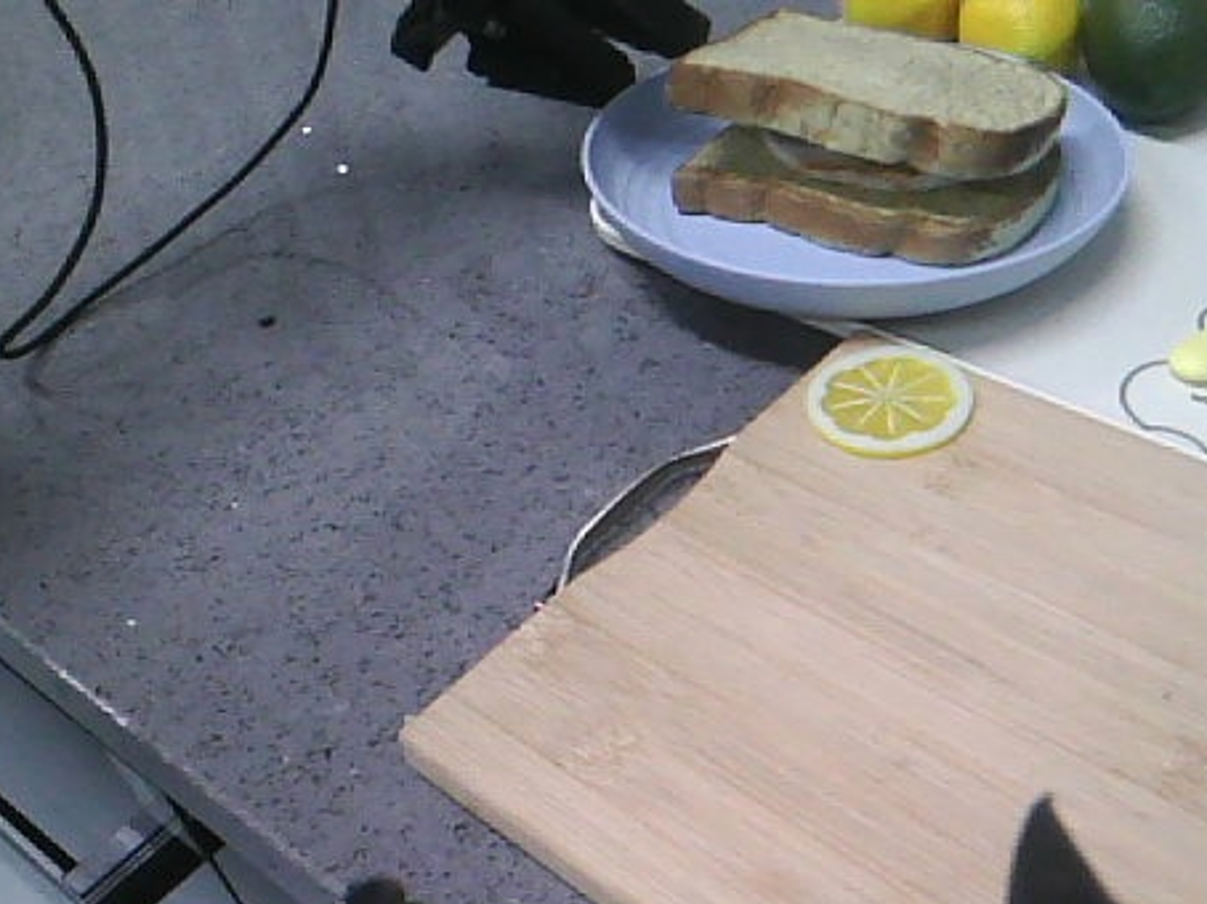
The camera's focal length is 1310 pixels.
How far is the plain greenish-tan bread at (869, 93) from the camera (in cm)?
50.7
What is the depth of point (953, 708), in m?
0.373
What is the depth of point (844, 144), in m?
0.499
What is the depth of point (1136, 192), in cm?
56.9
